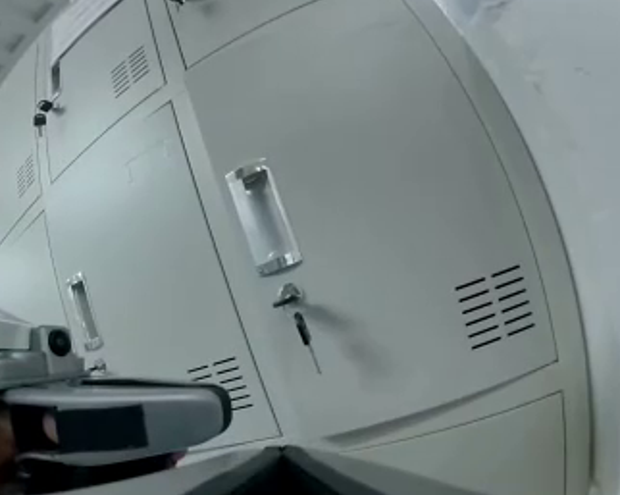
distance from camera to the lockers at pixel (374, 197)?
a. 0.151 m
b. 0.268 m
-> b
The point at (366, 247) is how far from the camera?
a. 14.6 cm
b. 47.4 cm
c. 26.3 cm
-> c
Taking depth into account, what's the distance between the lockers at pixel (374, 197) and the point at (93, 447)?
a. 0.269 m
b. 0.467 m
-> a
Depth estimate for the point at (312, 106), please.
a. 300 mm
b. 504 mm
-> a
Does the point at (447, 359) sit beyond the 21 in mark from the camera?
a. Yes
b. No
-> b
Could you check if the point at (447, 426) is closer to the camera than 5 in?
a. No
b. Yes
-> a
